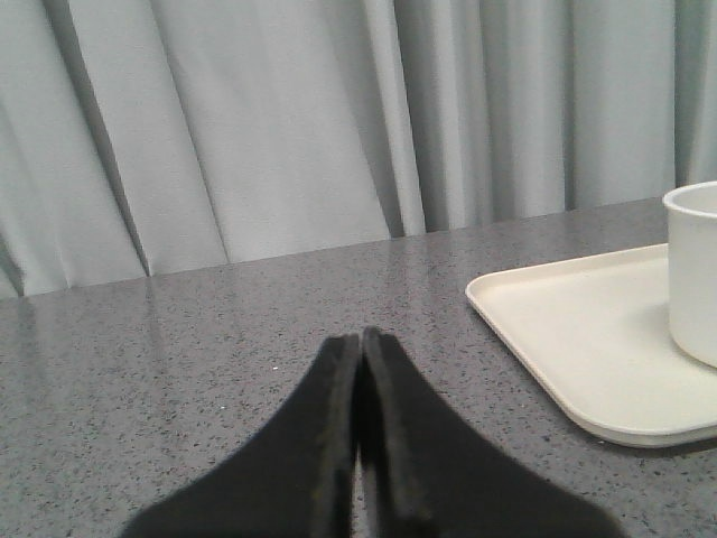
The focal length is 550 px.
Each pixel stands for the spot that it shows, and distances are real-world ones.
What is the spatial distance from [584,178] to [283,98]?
384 mm

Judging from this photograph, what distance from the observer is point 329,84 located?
0.589m

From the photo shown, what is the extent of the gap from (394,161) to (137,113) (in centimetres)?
27.9

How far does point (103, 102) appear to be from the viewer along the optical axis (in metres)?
0.559

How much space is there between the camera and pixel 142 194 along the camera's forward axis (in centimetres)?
59.3

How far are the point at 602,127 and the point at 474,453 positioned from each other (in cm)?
67.2

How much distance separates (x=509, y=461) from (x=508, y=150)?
2.071 feet

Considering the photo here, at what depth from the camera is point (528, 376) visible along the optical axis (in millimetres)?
319

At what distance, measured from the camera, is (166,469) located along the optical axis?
0.927 feet

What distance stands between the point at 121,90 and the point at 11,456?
371 millimetres

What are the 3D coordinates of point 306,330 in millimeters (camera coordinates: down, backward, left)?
(67, -425, 41)

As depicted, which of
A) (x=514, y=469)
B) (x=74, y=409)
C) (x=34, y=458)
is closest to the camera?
(x=514, y=469)

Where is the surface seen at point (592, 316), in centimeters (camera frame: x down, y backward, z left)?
(4.9, -37.6, -15.8)

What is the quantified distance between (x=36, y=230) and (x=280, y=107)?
29.9cm

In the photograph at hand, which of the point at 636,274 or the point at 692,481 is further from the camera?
the point at 636,274

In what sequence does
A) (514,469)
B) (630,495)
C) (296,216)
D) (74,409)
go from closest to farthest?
(514,469) → (630,495) → (74,409) → (296,216)

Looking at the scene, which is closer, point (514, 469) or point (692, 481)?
point (514, 469)

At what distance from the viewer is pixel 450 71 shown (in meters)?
0.613

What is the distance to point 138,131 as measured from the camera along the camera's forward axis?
1.875 ft

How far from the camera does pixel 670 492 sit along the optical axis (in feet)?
0.730

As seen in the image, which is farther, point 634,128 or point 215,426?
point 634,128

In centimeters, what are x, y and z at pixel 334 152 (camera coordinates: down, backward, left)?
(-10.1, -61.1, 2.8)

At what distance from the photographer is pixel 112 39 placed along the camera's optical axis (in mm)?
544
